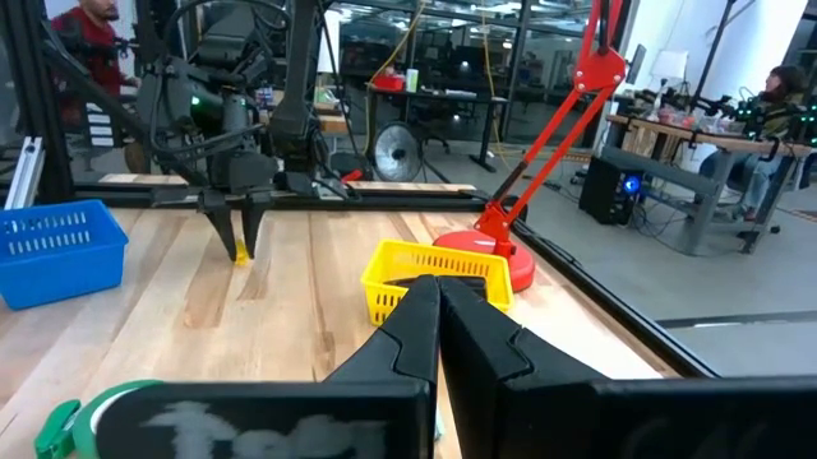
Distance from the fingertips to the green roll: 30.5cm.
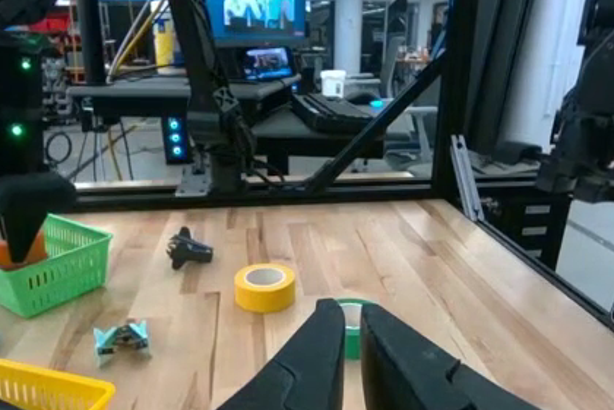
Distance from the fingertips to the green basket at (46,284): 43.0cm.
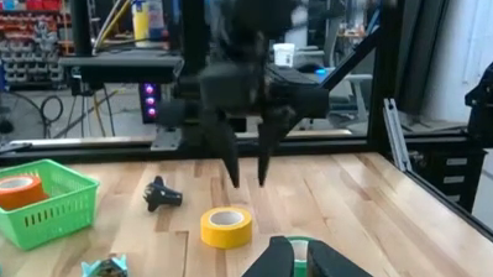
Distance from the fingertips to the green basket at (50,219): 43.1cm.
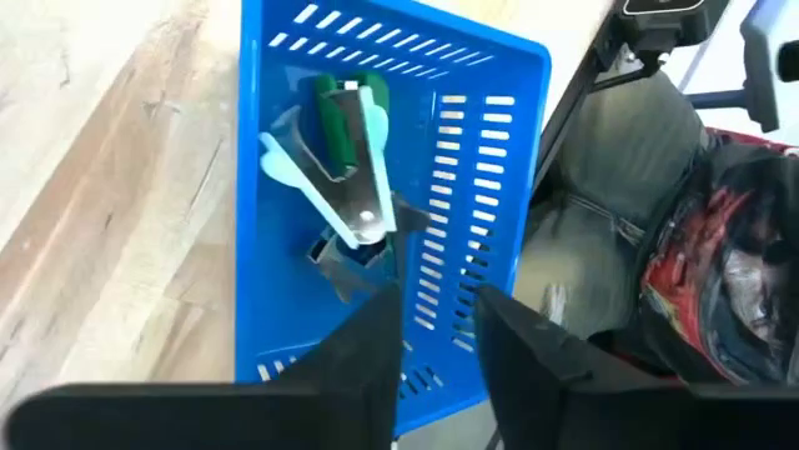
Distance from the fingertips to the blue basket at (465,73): 10.3cm.
